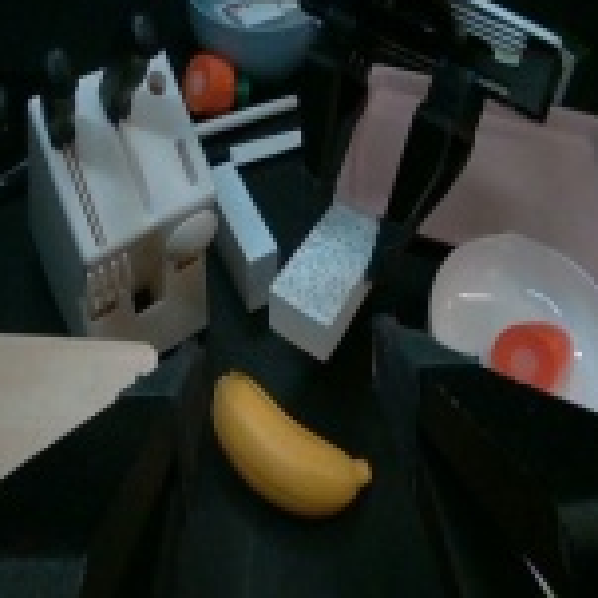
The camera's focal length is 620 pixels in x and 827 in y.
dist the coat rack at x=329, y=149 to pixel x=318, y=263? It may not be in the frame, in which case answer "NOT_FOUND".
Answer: NOT_FOUND
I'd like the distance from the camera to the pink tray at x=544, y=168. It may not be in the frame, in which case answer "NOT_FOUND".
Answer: 51.5 cm
